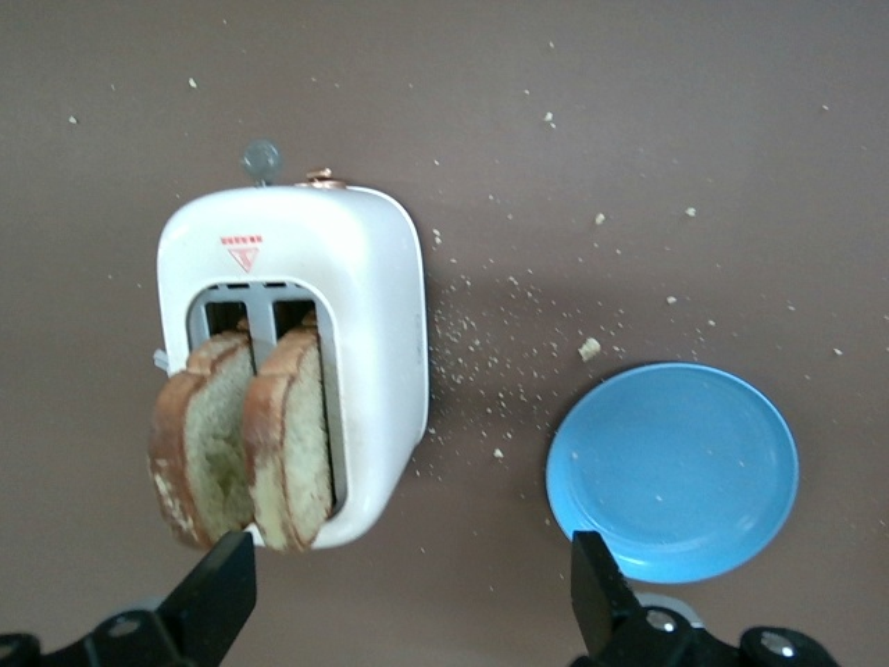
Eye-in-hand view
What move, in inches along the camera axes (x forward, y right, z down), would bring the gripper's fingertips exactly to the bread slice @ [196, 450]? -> (4.0, -4.5, -0.3)
